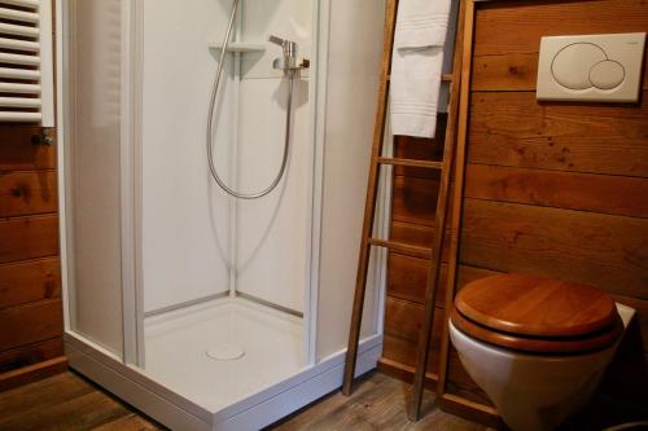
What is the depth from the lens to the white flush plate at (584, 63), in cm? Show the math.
Edge pixels: (537, 65), (642, 67)
Actual size across the view ≈ 28.9 cm
Size in the image = sqrt((642 - 537)^2 + (67 - 65)^2) = 105 px
Focal length ≈ 540 px
Distance = focal length * actual size / size in the image = 540 * 28.9 / 105 = 148.6 cm
